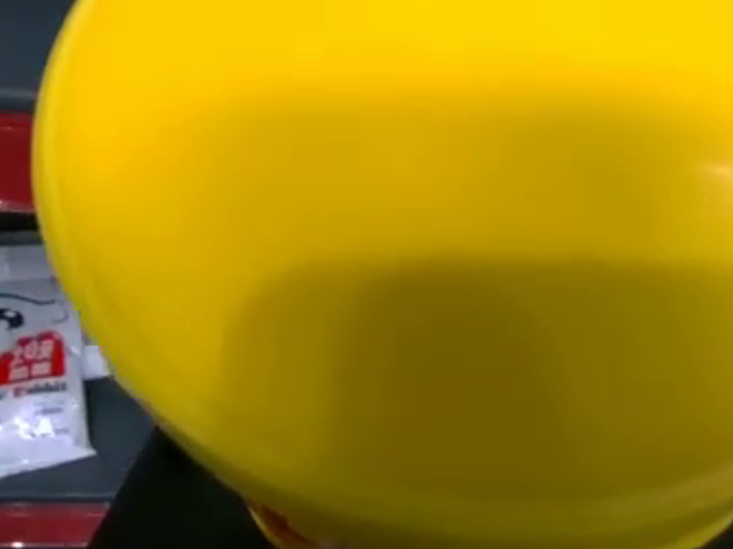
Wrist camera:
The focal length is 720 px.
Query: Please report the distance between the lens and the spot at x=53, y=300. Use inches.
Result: 26.2 in
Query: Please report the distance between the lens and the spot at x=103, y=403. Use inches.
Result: 26.0 in
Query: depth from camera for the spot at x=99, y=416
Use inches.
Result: 25.6 in
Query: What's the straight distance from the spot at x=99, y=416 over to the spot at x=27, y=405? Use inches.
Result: 2.4 in
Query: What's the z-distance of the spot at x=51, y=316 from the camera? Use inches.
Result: 25.8 in
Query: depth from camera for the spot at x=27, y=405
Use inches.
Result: 24.3 in
